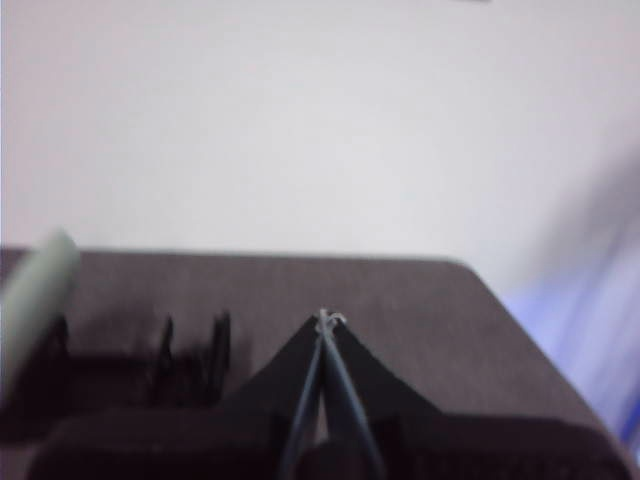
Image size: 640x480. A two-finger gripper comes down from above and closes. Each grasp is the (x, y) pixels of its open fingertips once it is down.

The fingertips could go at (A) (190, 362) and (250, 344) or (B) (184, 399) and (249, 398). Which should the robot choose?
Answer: A

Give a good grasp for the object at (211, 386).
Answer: [[202, 364], [239, 362]]

